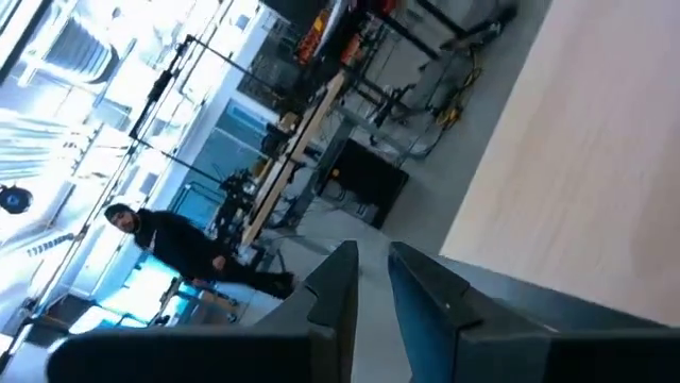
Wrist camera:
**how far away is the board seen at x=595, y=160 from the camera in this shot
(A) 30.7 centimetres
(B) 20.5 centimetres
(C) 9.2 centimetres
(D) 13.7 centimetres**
(B) 20.5 centimetres

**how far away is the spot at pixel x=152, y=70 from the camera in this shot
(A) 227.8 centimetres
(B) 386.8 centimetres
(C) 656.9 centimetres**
(B) 386.8 centimetres

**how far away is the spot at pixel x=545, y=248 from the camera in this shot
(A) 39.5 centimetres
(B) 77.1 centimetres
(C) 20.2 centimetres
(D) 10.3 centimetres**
(C) 20.2 centimetres

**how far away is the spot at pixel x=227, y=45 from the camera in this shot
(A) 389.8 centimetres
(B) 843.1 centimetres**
(A) 389.8 centimetres

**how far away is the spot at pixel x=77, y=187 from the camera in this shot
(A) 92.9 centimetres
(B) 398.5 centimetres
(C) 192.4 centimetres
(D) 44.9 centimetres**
(B) 398.5 centimetres

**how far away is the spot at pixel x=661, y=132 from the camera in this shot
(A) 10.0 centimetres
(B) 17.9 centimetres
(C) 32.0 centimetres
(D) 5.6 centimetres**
(B) 17.9 centimetres

